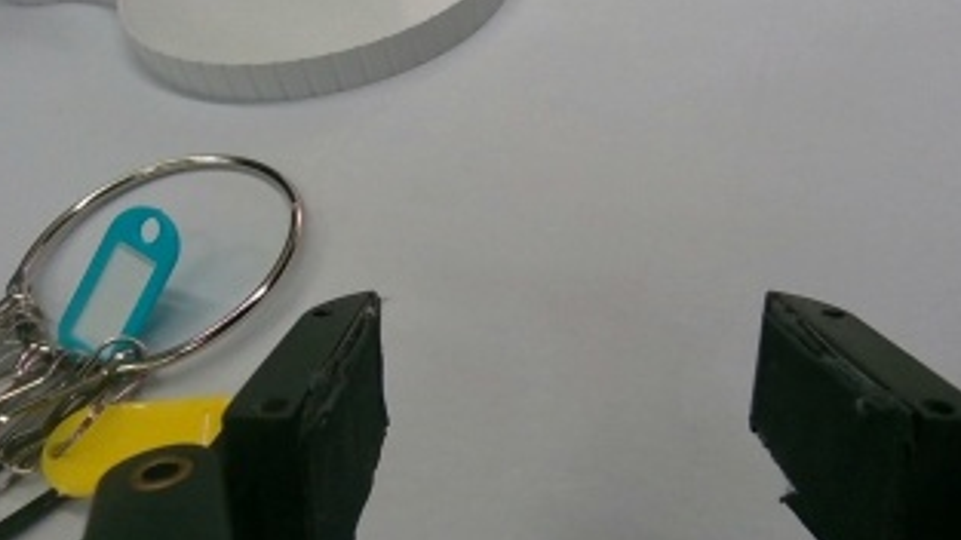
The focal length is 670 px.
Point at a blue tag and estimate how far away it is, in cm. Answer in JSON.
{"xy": [118, 293], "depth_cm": 17.8}
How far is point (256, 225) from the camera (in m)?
0.208
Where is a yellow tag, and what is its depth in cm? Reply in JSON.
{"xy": [139, 428], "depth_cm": 15.9}
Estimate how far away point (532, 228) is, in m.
0.198
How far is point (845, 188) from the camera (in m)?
0.197
